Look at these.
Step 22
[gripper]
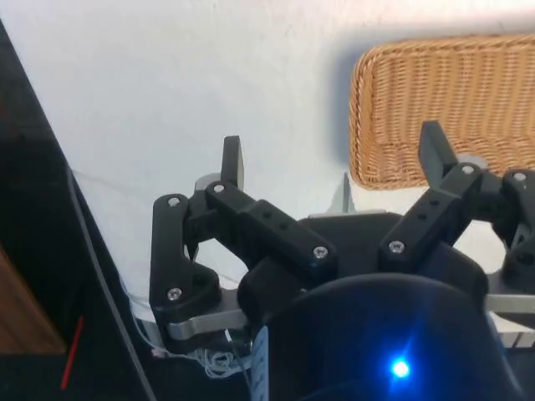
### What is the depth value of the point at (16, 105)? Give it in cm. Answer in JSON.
{"answer_cm": 149.1}

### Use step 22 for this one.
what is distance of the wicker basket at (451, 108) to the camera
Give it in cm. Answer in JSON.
{"answer_cm": 61.1}

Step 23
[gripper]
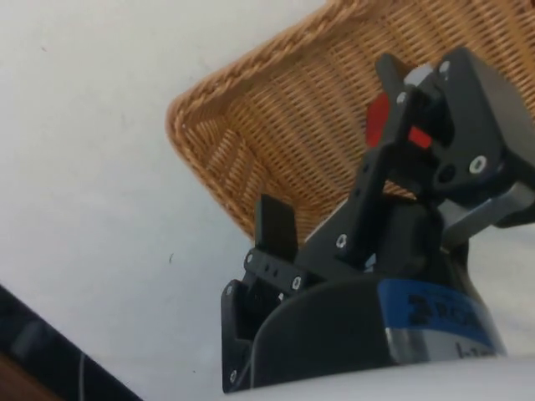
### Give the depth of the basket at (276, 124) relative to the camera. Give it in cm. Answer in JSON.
{"answer_cm": 43.2}

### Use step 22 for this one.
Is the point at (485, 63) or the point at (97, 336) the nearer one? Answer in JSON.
{"answer": "point at (485, 63)"}

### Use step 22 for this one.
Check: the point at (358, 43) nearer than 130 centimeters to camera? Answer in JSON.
{"answer": true}

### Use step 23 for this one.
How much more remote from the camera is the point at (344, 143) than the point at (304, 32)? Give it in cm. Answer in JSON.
{"answer_cm": 10.0}

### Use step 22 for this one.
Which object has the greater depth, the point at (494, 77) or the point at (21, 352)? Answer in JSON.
{"answer": "point at (21, 352)"}

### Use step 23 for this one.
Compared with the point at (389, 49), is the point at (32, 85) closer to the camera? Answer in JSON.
{"answer": false}

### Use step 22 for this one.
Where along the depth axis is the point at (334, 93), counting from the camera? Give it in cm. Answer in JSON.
{"answer_cm": 61.3}

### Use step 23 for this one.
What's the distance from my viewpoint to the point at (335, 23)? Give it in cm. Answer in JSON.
{"answer_cm": 32.7}

